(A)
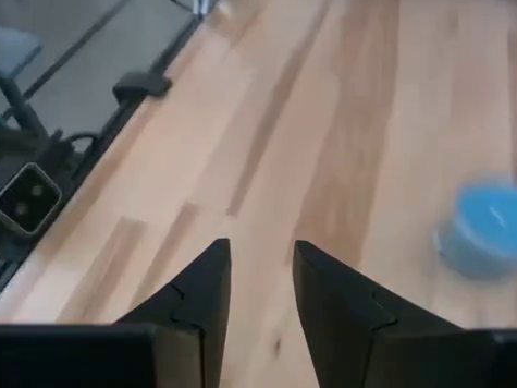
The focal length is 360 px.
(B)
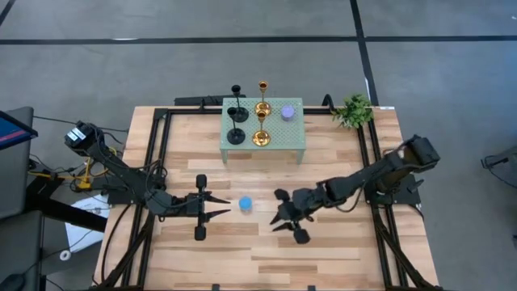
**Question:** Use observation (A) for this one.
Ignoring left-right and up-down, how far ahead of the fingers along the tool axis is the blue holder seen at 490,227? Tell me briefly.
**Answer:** 7.5cm more.

